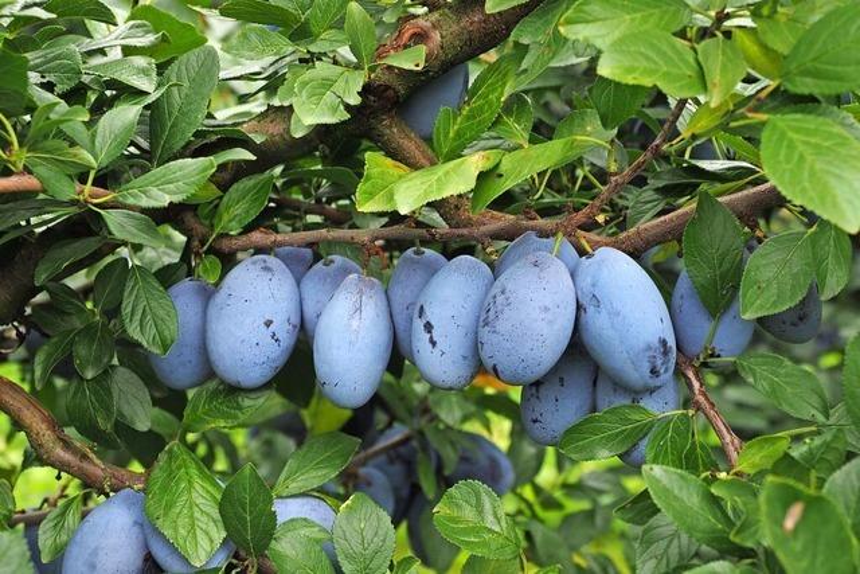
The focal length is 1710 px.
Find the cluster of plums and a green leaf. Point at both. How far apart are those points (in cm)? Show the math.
Cluster of plums: pixel (464, 330), depth ≈ 58.1 cm
Green leaf: pixel (714, 253), depth ≈ 56.2 cm
Difference across the image ≈ 8.6 cm
Depth difference = 58.1 - 56.2 = 1.9 cm
Total distance = √(difference across the image² + depth difference²) = √(8.6² + 1.9²) = 8.8 cm
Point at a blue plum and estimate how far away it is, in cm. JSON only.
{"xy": [624, 320], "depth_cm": 55.3}
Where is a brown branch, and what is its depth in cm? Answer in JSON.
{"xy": [710, 409], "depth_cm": 55.8}
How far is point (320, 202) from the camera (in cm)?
70.1
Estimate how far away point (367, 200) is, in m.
0.56
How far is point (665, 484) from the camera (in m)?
0.49
